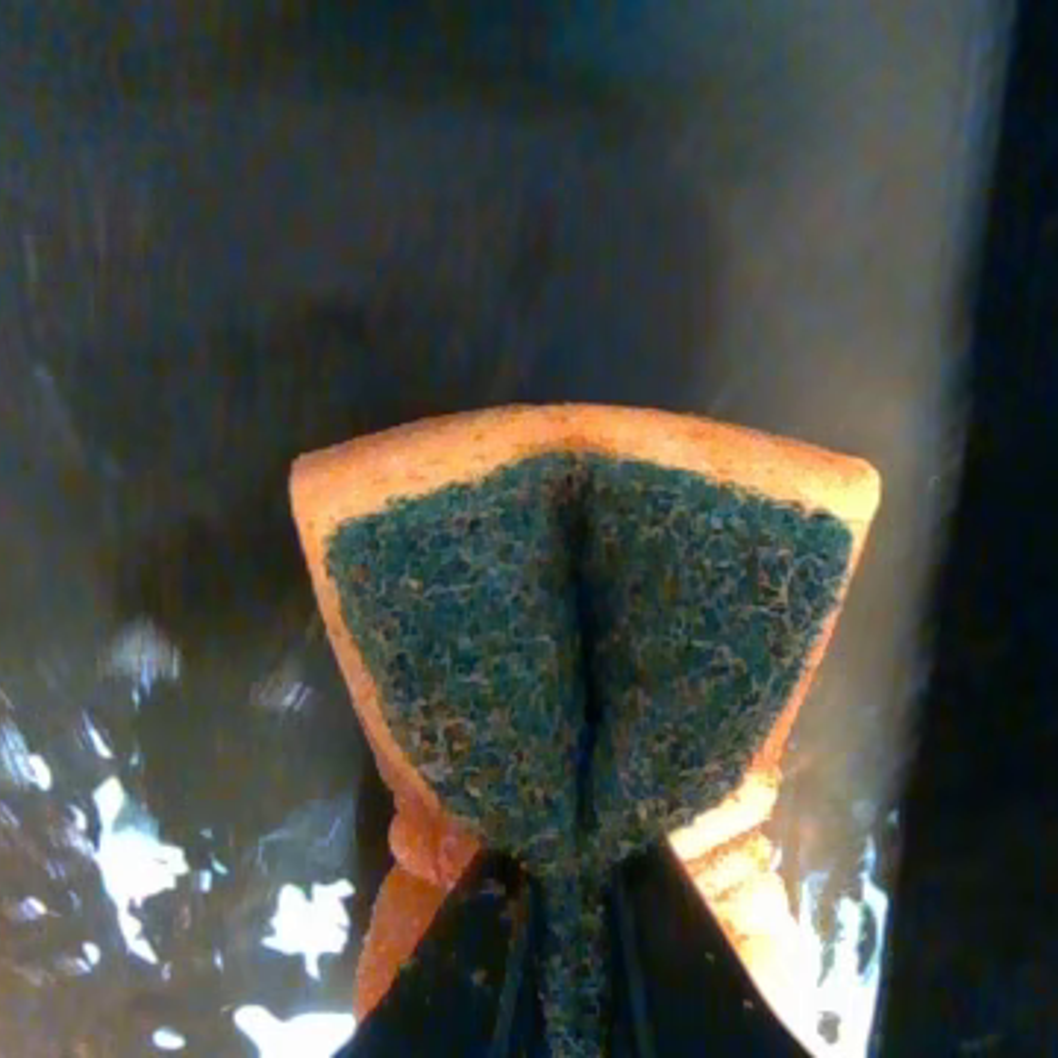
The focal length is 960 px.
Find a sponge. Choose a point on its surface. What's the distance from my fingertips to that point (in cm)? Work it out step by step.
Where the fingertips would meet: pixel (563, 869), depth: about 9.5 cm
Sponge: pixel (580, 559), depth: about 8.9 cm
Forward = object depth - fingertip depth = 8.9 - 9.5 = -0.6 cm
Right of the fingertips: about 0.2 cm
Down from the fingertips: about -3.1 cm
Straight-line distance = sqrt(forward^2 + right^2 + down^2) = sqrt((-0.6)^2 + 0.2^2 + (-3.1)^2) = 3.2 cm
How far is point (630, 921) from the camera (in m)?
0.072
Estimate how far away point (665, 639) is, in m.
0.085
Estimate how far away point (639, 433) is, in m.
0.091
